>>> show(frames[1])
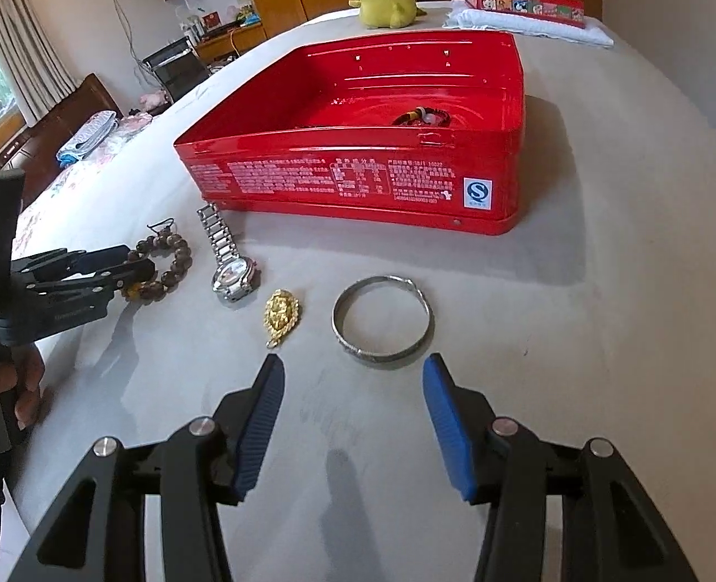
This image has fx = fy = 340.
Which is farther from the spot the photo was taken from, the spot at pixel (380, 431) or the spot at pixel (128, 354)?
Farther: the spot at pixel (128, 354)
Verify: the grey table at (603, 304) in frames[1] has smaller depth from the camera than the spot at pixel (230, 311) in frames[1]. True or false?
true
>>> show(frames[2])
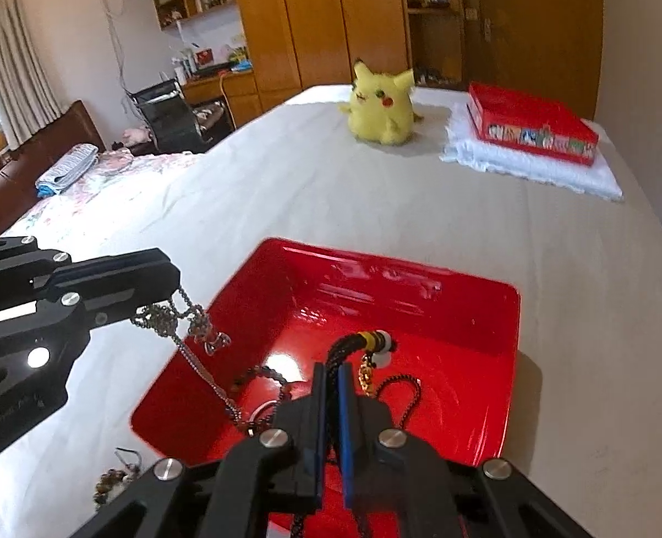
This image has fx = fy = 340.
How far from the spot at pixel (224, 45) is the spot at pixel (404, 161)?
approx 3010 millimetres
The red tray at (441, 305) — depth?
I'd say 298 millimetres.
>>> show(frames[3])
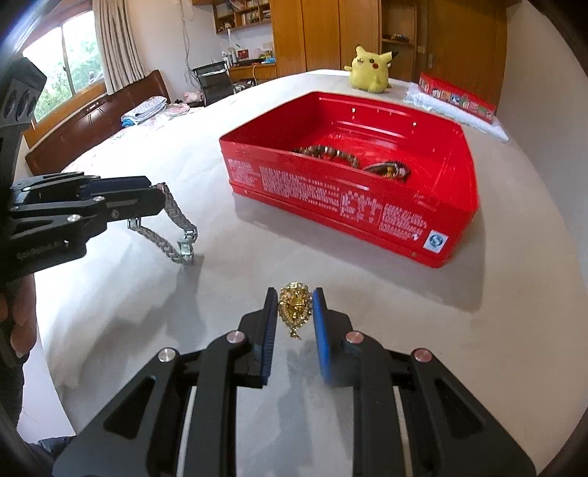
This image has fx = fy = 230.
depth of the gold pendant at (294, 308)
It's 121 millimetres away.
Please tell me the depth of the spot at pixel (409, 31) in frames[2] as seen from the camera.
Approximately 1567 millimetres.
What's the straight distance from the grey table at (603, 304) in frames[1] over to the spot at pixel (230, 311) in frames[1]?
I'd say 212 millimetres.
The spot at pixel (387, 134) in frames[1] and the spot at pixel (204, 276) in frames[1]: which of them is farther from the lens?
It would be the spot at pixel (204, 276) in frames[1].
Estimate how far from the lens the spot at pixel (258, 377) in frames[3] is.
It's roughly 64 millimetres from the lens.
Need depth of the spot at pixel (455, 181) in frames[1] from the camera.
It's about 168 millimetres away.
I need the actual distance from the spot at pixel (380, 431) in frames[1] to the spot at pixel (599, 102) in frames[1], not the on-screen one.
The distance is about 392 millimetres.
